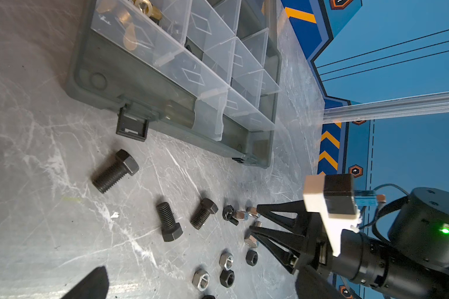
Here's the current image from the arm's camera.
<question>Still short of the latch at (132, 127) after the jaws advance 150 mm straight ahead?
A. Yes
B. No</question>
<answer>B.</answer>
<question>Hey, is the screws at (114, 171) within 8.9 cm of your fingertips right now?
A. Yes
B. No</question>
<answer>B.</answer>
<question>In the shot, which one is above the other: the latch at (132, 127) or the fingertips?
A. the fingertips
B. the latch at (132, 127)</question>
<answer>B.</answer>
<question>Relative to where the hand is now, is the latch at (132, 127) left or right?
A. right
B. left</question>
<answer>B.</answer>
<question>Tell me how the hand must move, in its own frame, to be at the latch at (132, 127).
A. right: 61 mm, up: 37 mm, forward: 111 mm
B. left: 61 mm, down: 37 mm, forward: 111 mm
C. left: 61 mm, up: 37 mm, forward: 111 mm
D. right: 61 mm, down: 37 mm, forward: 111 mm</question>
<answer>C.</answer>
